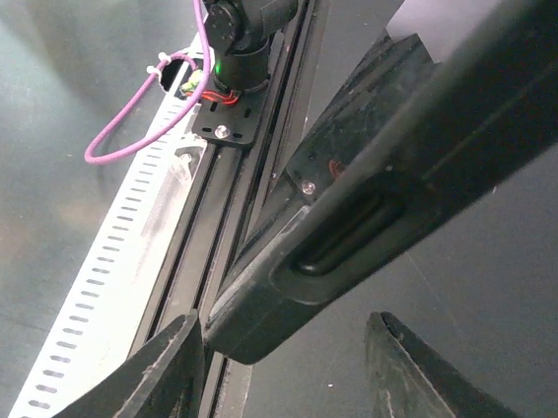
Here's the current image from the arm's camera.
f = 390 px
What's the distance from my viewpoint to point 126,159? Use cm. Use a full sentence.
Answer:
Point 126,159 lies at roughly 41.1 centimeters from the camera.
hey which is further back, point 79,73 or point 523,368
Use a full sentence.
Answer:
Of point 79,73 and point 523,368, the more remote from the camera is point 79,73.
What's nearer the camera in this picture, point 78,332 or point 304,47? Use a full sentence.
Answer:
Between point 304,47 and point 78,332, the nearer to the camera turns out to be point 78,332.
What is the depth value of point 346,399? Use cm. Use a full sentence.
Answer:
Seen from the camera, point 346,399 lies at a depth of 30.7 centimeters.
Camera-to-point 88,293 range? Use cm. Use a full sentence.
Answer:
From the viewpoint of this photo, point 88,293 is 33.9 centimeters away.
